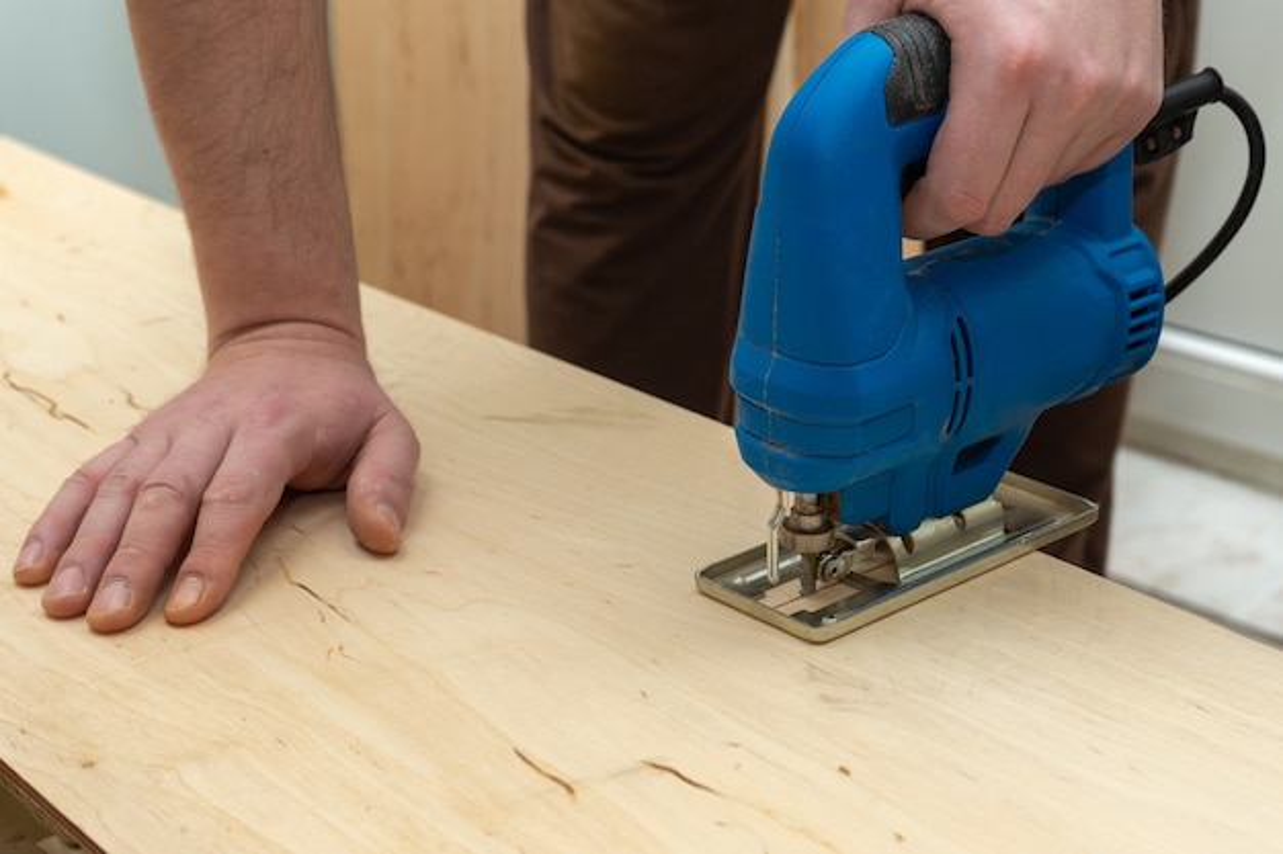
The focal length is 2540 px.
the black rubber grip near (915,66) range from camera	38.1 inches
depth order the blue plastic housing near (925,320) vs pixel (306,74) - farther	pixel (306,74)
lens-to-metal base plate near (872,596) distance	41.6 inches
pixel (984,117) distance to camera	38.6 inches
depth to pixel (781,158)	38.1 inches
